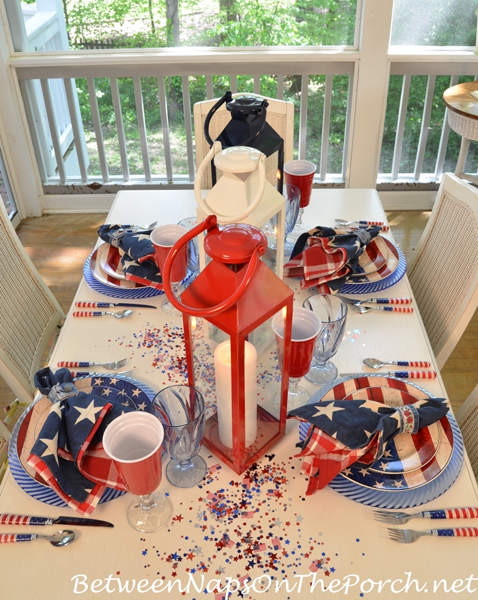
Between the stars and stripes knife seen at (395, 374) and the white pillar candle, the nearer to the camera turns out to be the white pillar candle.
The range from the camera to the plaid napkin seen at (356, 433) is 173 cm.
Along the camera's viewing axis, the point at (30, 473) is 173 cm out.
The camera sees the black lantern seen at (246, 130) at a depth of 204 cm.
The red lantern seen at (235, 340) has a depth from the camera of 159 cm.
